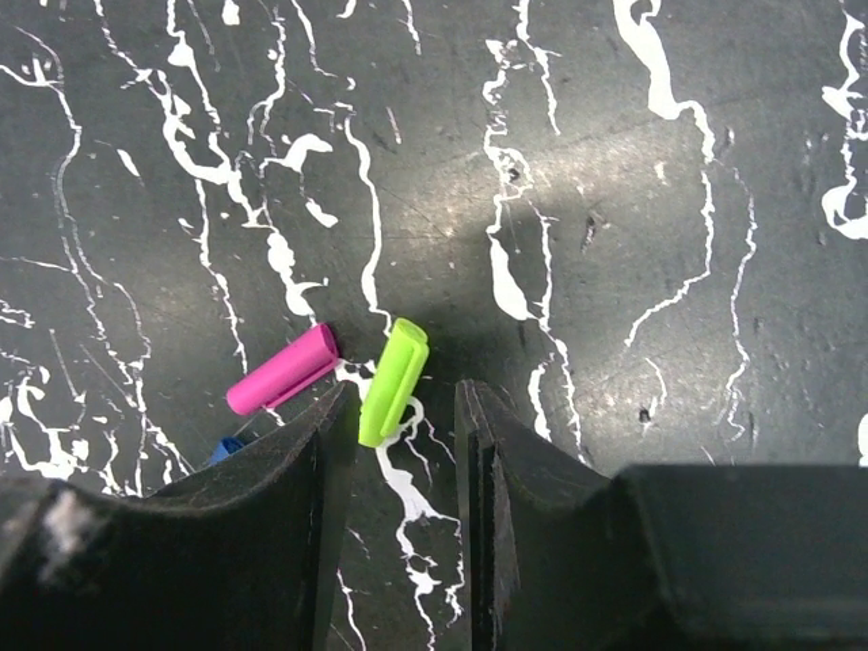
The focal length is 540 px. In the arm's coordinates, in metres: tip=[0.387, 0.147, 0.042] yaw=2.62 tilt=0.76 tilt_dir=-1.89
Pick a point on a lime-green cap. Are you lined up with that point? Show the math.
Lime-green cap: at (404, 353)
Where the gripper would land if lowered vertically: (417, 376)
Offset right in the image ≈ -0.003 m
Offset up in the image ≈ 0.007 m
Image right, in the arm's axes = (cos(yaw), sin(yaw)) = (cos(2.62), sin(2.62)) = (-0.867, 0.498)
Image up, in the arm's axes = (-sin(yaw), cos(yaw)) = (-0.498, -0.867)
Move = offset right × image right + offset up × image up = -0.003 × (-0.867, 0.498) + 0.007 × (-0.498, -0.867) = (-0.001, -0.008) m
Goal = tip + move = (0.387, 0.147) + (-0.001, -0.008) = (0.386, 0.139) m
Length of the move = √((-0.001)² + (-0.008)²) = 0.008 m
Lined up (within 0.02 m)? 0.008 < 0.02, so yes
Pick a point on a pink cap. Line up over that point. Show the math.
Pink cap: at (308, 358)
Where the gripper would land if lowered vertically: (417, 376)
Offset right in the image ≈ -0.035 m
Offset up in the image ≈ 0.004 m
Image right, in the arm's axes = (cos(yaw), sin(yaw)) = (cos(2.62), sin(2.62)) = (-0.867, 0.498)
Image up, in the arm's axes = (-sin(yaw), cos(yaw)) = (-0.498, -0.867)
Move = offset right × image right + offset up × image up = -0.035 × (-0.867, 0.498) + 0.004 × (-0.498, -0.867) = (0.028, -0.021) m
Goal = tip + move = (0.387, 0.147) + (0.028, -0.021) = (0.415, 0.126) m
Length of the move = √(0.028² + (-0.021)²) = 0.035 m
Lined up before moving (within 0.02 m)? 0.035 ≥ 0.02, so no
